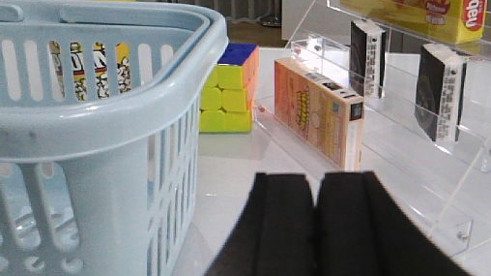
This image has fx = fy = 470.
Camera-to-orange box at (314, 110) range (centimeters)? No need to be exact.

The depth is 52 cm.

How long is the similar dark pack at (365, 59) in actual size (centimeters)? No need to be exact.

I'd guess 8 cm.

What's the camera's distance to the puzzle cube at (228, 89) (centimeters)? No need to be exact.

It's 56 cm away.

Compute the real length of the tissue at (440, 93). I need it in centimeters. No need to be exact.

I'd put the tissue at (440, 93) at 8 cm.

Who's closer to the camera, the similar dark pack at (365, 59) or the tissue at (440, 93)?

the tissue

